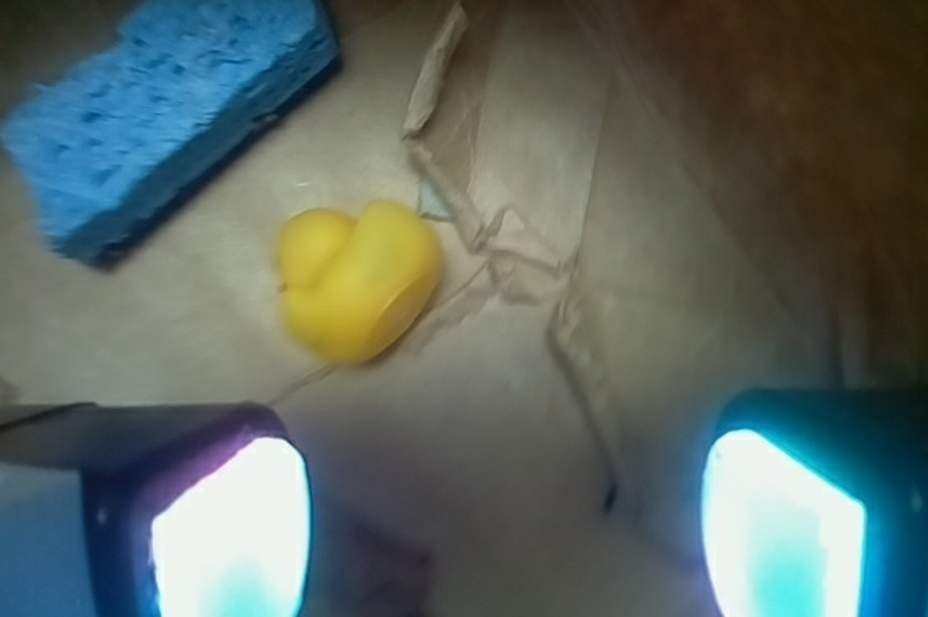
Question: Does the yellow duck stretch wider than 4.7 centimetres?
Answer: Nope.

